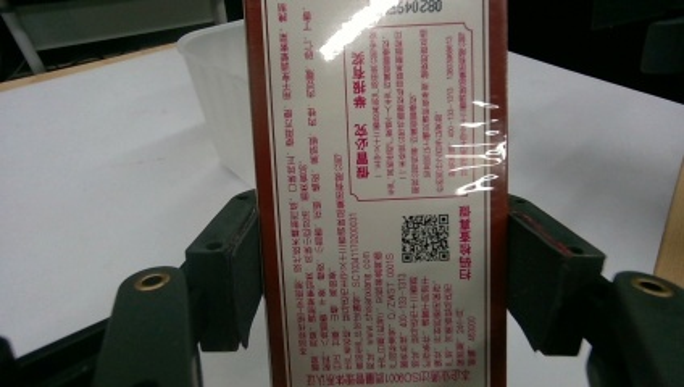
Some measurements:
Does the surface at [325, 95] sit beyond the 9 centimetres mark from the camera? No.
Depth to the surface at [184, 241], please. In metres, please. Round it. Roughly 0.22 metres.
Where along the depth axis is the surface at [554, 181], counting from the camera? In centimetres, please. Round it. Roughly 29 centimetres.
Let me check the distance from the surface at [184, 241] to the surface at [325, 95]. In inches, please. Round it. Roughly 7 inches.
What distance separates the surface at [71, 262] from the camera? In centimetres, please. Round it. Roughly 20 centimetres.
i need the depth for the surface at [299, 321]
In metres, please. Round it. Roughly 0.08 metres.
